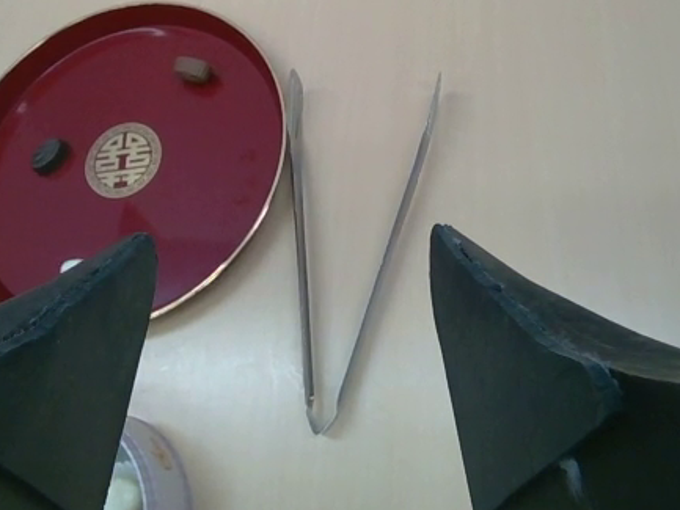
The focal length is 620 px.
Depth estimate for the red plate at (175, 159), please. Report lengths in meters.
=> 0.521 m
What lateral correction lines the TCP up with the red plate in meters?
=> Left: 0.109 m
